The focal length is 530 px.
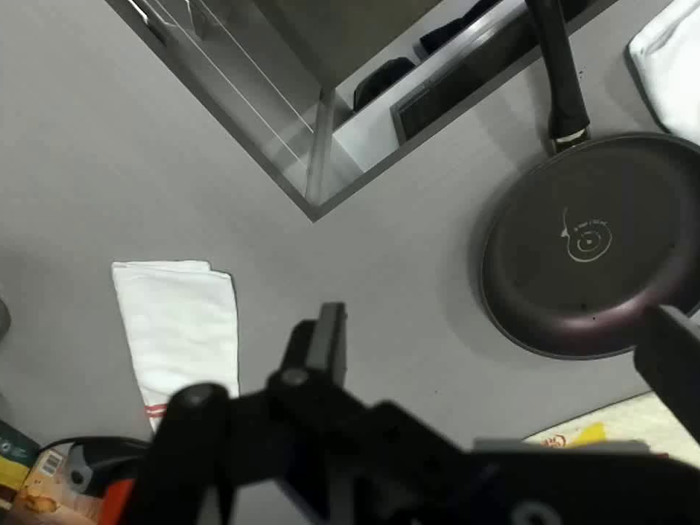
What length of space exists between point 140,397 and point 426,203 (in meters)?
0.52

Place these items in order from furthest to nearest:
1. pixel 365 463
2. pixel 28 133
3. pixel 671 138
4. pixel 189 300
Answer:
pixel 189 300 > pixel 28 133 > pixel 671 138 > pixel 365 463

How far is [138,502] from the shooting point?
0.280ft

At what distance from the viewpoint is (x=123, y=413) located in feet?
2.77

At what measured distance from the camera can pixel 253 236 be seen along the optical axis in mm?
686

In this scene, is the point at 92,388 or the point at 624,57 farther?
the point at 92,388

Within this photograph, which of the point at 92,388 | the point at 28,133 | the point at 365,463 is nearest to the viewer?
the point at 365,463

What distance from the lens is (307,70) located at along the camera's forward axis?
55.94 inches

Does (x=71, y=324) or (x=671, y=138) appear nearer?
(x=671, y=138)

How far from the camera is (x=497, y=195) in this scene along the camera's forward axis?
0.65 metres

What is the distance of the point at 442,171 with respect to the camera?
0.64 meters

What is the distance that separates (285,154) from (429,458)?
79.2 centimetres

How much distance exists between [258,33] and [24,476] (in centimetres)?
94.7

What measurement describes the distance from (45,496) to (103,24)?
67.9 centimetres

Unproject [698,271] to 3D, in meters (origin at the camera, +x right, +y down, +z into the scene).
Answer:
(0.459, 0.012, 0.674)

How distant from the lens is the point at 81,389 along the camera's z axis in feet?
2.69

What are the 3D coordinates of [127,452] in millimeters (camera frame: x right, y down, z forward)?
(-344, 295, 857)

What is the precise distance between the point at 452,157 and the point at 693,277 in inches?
14.43

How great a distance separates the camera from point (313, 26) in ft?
4.84

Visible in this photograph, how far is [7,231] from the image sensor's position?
2.259 ft

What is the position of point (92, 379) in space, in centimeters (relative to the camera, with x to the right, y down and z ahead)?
(-37.4, 17.1, 81.1)

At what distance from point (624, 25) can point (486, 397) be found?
0.55 m

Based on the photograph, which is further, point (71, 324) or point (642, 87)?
point (71, 324)
